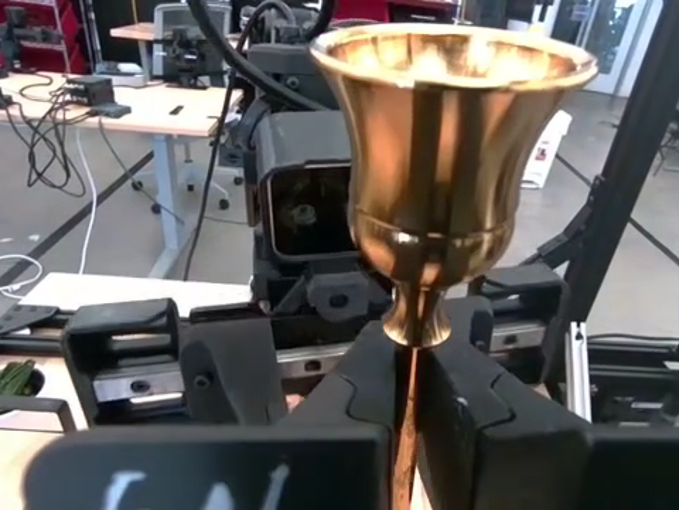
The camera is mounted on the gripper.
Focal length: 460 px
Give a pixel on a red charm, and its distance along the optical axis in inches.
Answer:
There isn't a red charm in this view.
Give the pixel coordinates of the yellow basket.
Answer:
I can't tell, because I don't see any yellow basket.
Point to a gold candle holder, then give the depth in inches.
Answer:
453,156, 3 inches
